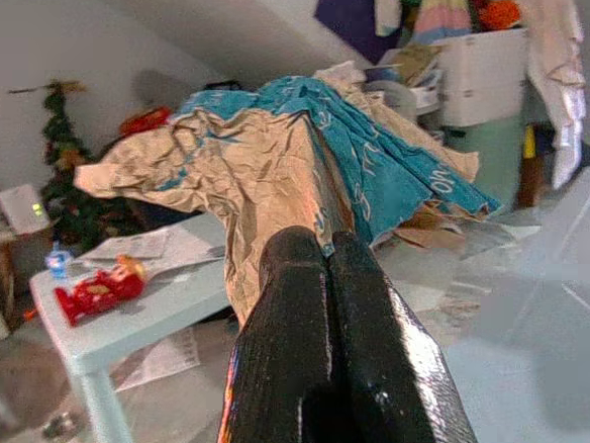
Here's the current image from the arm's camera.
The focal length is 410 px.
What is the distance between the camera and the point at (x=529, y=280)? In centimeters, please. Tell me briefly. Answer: Seen from the camera, the point at (x=529, y=280) lies at a depth of 36.8 cm.
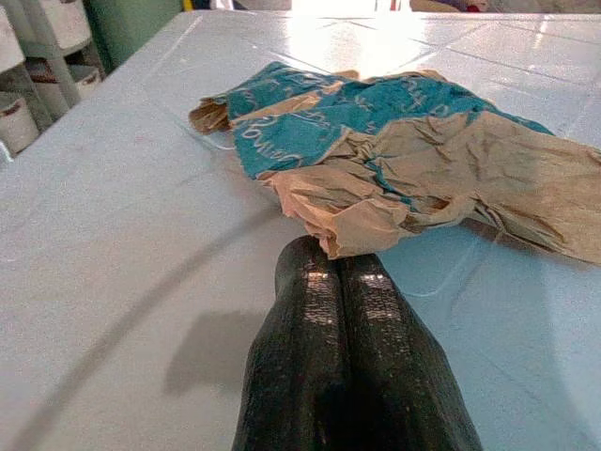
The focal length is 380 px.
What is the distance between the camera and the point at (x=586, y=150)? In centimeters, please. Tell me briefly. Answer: Seen from the camera, the point at (x=586, y=150) lies at a depth of 13.4 cm.
